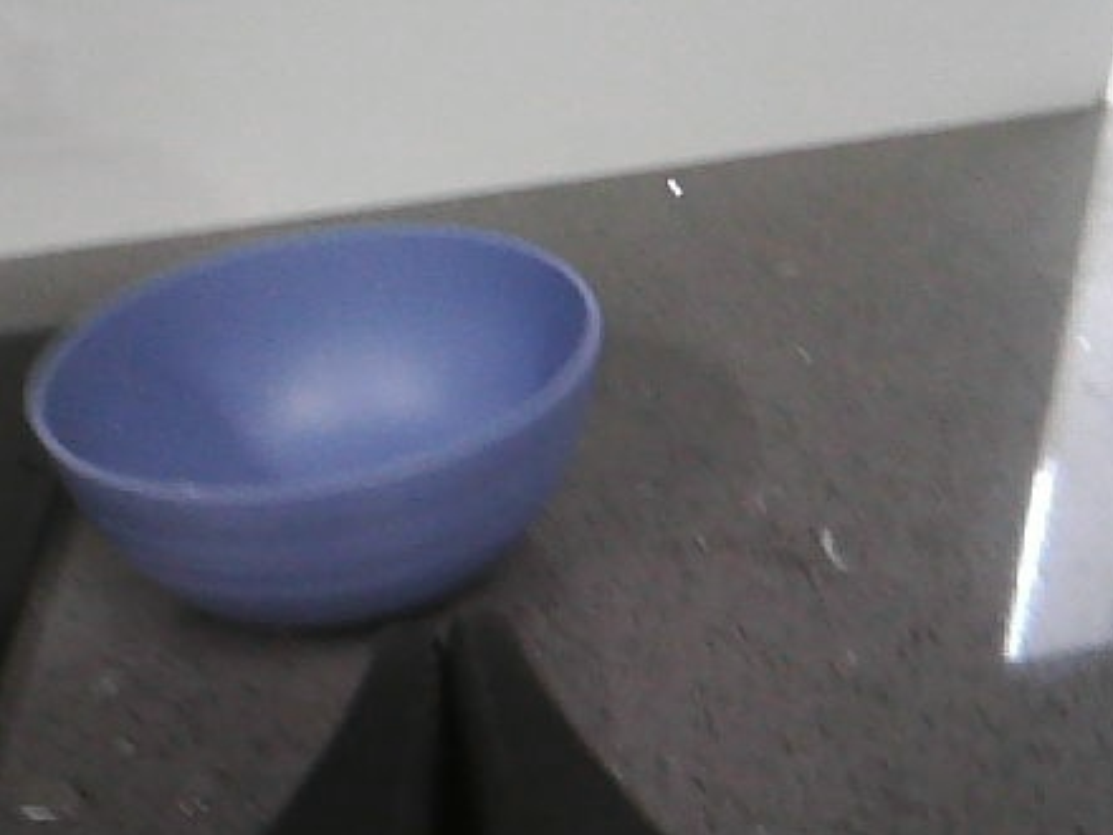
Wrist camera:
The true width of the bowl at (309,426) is 5.2 inches.
